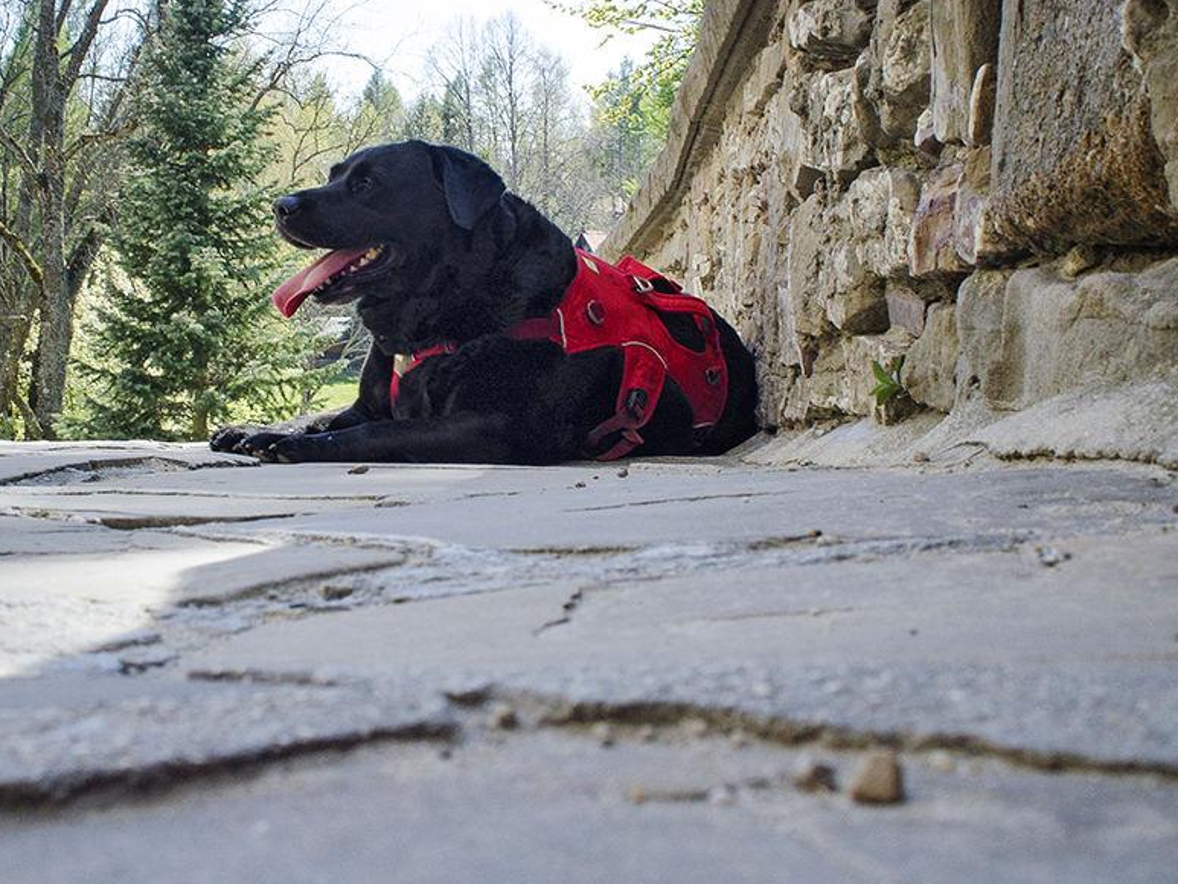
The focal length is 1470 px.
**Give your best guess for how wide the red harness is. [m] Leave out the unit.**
0.31

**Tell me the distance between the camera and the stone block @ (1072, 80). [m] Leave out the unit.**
1.33

